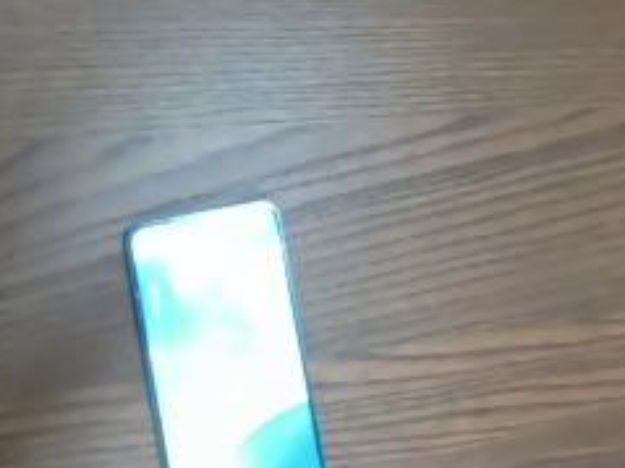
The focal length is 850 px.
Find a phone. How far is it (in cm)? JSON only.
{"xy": [205, 260], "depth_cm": 41.6}
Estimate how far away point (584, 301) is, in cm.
48.4
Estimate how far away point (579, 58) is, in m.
0.505
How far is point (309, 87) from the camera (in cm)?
45.3
